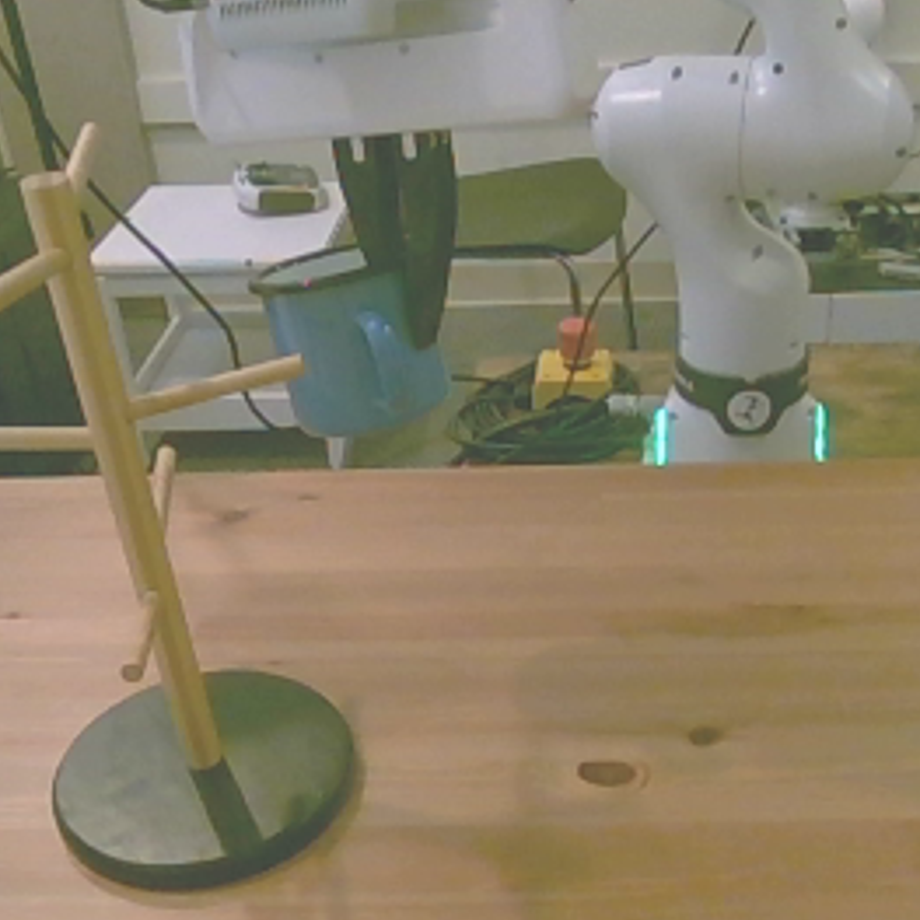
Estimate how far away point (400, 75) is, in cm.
59.7
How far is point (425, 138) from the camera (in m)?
0.612
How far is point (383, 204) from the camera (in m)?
0.634
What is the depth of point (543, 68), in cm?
56.8
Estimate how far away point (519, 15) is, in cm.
56.4
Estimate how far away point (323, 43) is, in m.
0.608
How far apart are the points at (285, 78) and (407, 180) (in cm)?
7.3
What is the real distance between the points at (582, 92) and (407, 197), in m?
0.098
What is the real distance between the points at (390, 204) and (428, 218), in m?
0.023
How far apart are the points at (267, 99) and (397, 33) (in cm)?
7.7
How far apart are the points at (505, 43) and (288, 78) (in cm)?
11.3
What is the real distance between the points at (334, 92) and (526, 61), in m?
0.098
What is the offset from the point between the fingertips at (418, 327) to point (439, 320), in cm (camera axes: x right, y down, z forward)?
1.0, -0.3, -0.2
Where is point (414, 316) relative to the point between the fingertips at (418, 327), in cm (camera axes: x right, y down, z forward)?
0.0, -0.2, -1.4
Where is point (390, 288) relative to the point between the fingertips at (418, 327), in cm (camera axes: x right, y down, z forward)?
-1.2, -1.6, -1.5
